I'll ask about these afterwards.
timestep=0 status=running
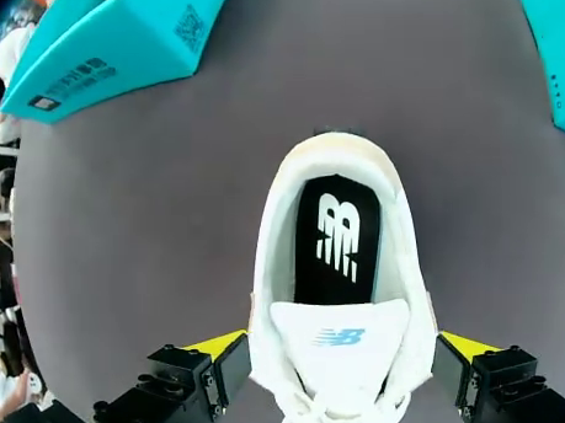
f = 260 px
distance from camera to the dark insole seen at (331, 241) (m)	0.171
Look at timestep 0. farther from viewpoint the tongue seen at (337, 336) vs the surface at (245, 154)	surface at (245, 154)
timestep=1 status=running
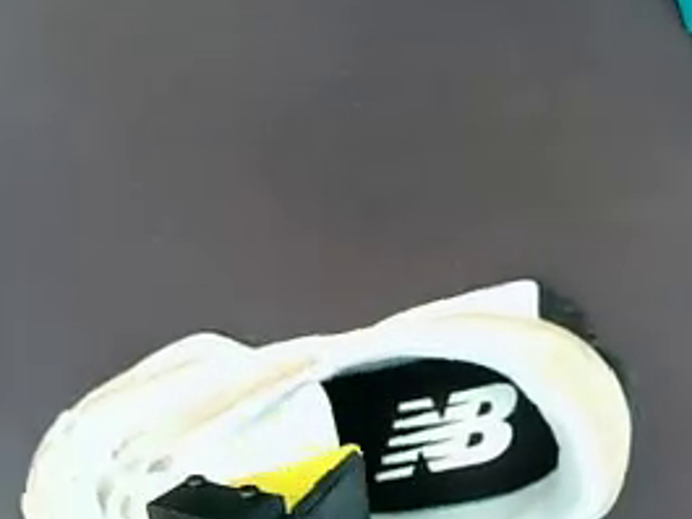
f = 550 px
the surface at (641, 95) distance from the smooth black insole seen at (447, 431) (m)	0.183
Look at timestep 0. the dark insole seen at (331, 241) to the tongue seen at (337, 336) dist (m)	0.068
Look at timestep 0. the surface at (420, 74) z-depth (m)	0.199
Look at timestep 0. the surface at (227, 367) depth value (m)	0.085
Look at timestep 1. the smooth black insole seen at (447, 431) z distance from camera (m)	0.197
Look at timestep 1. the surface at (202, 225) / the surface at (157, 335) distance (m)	0.059
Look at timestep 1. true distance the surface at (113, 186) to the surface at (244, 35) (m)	0.105
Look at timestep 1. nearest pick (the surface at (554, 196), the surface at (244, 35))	surface at (554, 196)
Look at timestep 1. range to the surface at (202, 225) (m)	0.271
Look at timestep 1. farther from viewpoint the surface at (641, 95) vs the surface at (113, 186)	surface at (113, 186)
